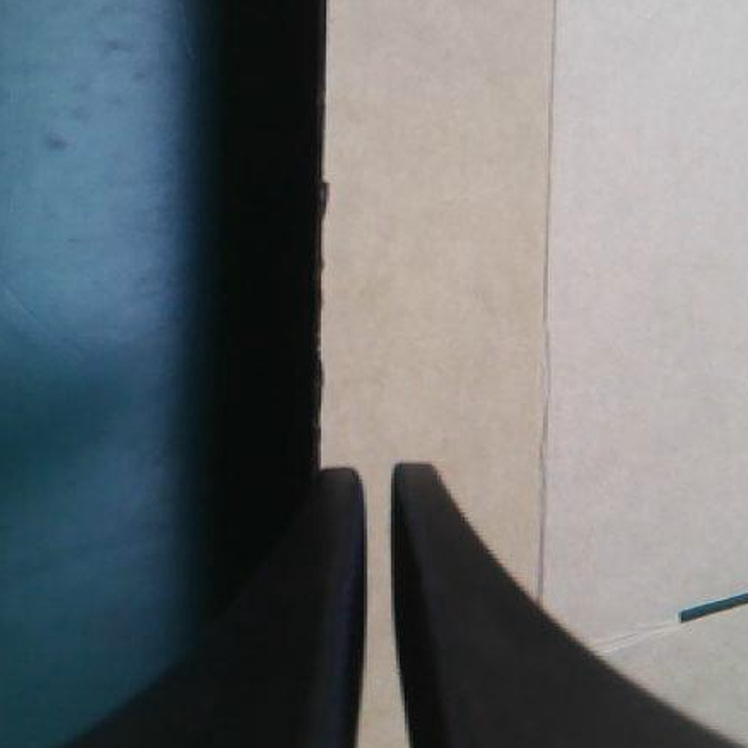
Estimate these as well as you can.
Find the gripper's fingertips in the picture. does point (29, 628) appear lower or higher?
Lower
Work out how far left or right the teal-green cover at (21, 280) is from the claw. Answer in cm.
Left 7.1 cm
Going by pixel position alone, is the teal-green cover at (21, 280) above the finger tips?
Yes
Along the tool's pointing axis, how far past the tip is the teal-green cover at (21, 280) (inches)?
2.4 in
